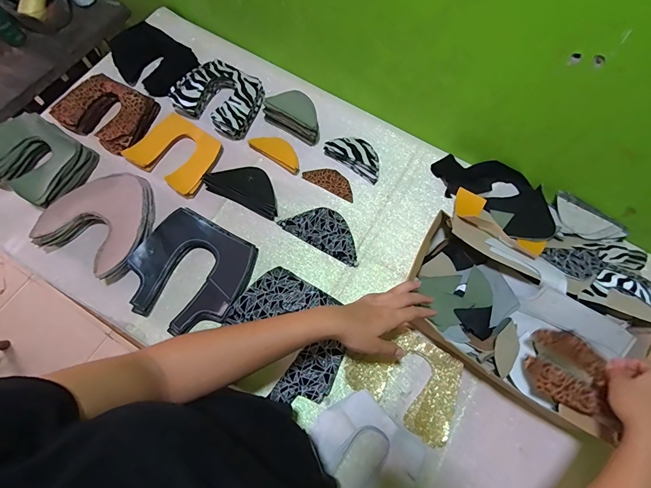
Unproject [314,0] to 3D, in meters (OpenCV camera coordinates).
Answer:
(-0.018, -0.419, 0.582)

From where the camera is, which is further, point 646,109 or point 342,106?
point 342,106

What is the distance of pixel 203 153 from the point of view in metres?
0.66

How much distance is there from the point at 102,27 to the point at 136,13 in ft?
0.30

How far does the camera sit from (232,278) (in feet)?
1.88

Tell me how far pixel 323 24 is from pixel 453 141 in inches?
12.63

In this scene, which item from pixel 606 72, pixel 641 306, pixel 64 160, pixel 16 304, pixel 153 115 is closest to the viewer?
pixel 606 72

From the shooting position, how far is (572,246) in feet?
1.89

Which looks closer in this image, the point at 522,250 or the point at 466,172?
the point at 522,250

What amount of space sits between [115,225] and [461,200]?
1.958ft

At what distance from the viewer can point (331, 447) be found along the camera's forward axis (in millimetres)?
497

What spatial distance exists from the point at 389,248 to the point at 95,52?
0.84 meters

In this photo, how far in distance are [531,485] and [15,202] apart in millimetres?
980

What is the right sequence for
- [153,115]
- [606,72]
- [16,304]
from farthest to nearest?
[16,304] → [153,115] → [606,72]

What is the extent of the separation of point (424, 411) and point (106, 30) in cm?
106.2

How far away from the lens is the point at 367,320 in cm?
43.0

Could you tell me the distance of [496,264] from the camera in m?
0.56

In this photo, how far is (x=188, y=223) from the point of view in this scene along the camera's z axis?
0.59 m

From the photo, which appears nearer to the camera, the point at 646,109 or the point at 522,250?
the point at 646,109

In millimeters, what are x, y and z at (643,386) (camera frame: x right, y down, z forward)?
(343, 154, 362)

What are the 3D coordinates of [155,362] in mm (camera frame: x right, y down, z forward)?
(-167, 116, 343)

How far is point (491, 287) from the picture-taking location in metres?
0.56

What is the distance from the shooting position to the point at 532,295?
525 millimetres
